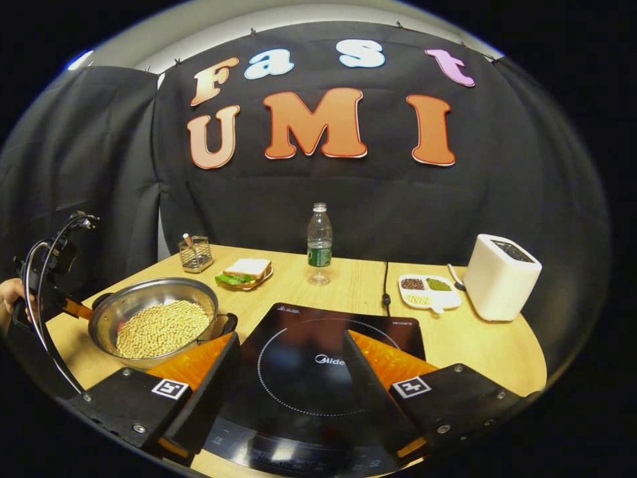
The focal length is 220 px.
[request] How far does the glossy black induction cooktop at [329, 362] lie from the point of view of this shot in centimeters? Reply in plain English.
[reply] The distance between the lens and the glossy black induction cooktop at [329, 362] is 23cm.
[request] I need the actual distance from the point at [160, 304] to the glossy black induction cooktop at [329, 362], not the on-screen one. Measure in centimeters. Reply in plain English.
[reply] The vector from the point at [160, 304] to the glossy black induction cooktop at [329, 362] has a length of 36cm.
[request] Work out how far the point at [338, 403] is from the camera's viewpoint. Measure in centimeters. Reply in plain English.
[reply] Seen from the camera, the point at [338, 403] lies at a depth of 17cm.
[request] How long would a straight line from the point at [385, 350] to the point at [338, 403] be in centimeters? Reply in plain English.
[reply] The segment joining the point at [385, 350] and the point at [338, 403] has a length of 14cm.
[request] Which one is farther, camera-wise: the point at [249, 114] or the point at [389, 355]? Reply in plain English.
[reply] Of the two, the point at [249, 114] and the point at [389, 355], the farther is the point at [249, 114].
